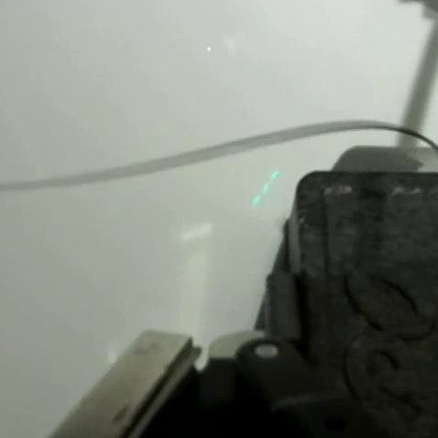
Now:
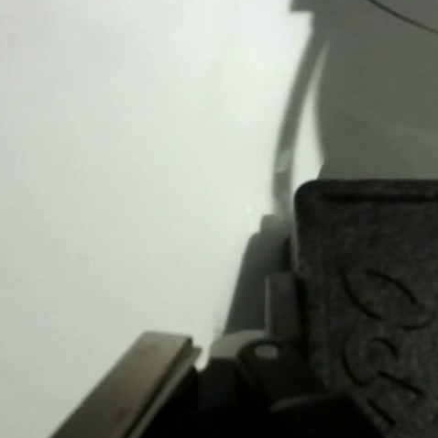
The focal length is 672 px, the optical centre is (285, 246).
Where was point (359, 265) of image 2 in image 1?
moved
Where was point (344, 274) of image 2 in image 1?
moved
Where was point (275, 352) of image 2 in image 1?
on the gripper
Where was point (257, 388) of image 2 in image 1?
on the gripper
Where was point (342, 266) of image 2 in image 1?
moved
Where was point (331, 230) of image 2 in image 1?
moved
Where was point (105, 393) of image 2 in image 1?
on the gripper
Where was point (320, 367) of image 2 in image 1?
on the gripper
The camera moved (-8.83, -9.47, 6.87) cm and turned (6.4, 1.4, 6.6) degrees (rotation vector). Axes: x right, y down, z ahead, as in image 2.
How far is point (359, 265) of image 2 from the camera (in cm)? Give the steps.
Same point in image 1: it moved, so can't triangulate
Estimated depth ≈ 15.7 cm
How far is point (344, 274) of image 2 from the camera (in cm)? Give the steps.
Same point in image 1: it moved, so can't triangulate
Estimated depth ≈ 15.5 cm
